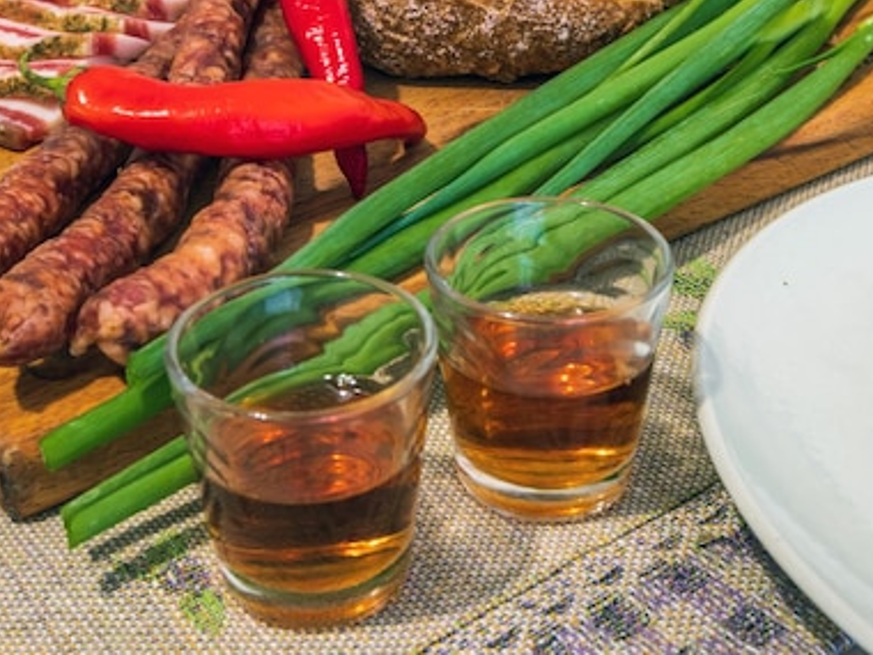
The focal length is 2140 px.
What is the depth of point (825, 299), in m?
0.584
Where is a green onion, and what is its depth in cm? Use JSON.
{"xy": [586, 145], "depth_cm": 64.7}
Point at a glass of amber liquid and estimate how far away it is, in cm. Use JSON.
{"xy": [308, 437], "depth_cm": 49.5}
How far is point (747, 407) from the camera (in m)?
0.539
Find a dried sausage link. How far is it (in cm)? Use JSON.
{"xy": [143, 180], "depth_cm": 63.4}
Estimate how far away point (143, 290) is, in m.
0.564
